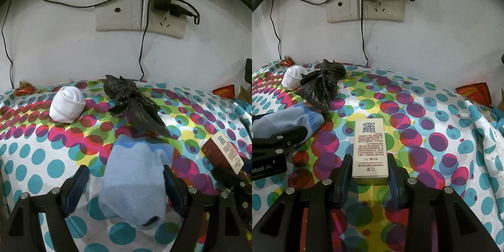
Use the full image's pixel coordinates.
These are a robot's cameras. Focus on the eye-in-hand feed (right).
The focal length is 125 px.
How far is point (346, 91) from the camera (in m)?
0.206
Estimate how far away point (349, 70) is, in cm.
25.5
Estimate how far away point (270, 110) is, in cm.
18.9
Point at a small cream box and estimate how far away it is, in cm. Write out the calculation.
Location: (369, 148)
Opposite edges: (353, 151), (386, 149)
Span in the image = sqrt((386 - 353)^2 + (151 - 149)^2) = 33 px
True span ≈ 2.9 cm
Distance = focal length * true span / span in the image = 125 * 2.9 / 33 = 11.0 cm
